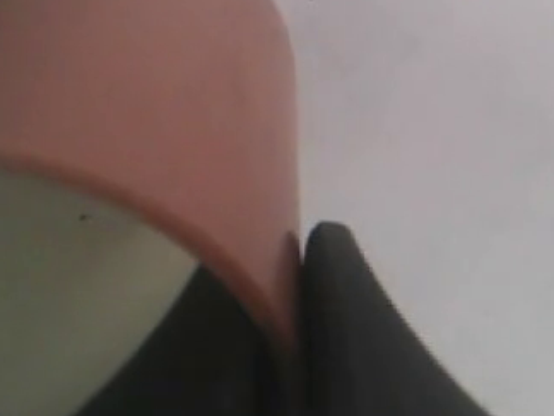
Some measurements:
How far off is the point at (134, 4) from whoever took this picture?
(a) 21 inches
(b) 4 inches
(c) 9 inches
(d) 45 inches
(b)
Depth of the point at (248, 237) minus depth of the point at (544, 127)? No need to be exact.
-4 inches.
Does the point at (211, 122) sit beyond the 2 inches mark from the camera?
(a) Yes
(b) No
(a)
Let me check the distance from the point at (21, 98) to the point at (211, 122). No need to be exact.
1 inch.
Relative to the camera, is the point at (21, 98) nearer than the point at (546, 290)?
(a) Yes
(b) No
(a)
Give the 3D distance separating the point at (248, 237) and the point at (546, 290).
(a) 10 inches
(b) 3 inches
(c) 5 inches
(c)
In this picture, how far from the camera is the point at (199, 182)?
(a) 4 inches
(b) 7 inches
(a)
